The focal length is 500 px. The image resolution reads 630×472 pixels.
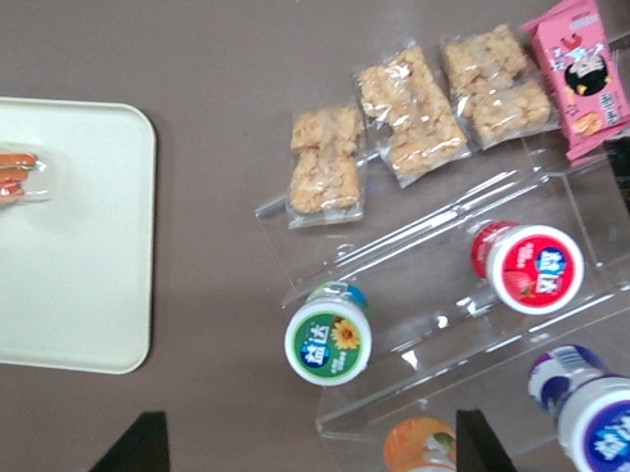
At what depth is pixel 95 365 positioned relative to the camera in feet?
1.703

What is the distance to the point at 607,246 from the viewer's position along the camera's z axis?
1.450ft

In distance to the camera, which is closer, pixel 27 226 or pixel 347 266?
pixel 347 266

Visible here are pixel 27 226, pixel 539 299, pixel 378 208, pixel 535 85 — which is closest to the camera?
pixel 539 299

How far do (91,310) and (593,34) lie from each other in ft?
1.708

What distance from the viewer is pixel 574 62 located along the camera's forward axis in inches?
14.74

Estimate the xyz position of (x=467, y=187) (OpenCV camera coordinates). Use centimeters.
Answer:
(14.3, -4.6, 45.7)

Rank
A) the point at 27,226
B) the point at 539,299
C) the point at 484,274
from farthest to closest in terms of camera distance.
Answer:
the point at 27,226, the point at 484,274, the point at 539,299

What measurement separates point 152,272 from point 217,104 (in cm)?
17.8

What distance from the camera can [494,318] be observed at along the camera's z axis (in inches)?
18.25

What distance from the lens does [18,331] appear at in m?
0.528

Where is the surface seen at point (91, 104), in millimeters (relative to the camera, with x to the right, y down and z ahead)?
(-215, -127, 495)

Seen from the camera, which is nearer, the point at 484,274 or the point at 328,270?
the point at 484,274

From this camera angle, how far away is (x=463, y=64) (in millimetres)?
418

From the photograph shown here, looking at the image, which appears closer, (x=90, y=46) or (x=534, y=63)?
(x=534, y=63)

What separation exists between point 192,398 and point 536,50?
0.455m

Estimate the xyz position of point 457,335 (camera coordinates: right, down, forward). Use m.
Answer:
(0.137, 0.096, 0.469)

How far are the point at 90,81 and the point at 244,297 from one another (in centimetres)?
26.1

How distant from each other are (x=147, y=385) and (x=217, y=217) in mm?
189

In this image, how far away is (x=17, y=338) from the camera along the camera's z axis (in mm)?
529

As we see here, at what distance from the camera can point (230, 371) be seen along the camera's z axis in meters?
0.503

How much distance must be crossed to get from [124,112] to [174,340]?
230 millimetres

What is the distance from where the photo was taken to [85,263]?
513 mm
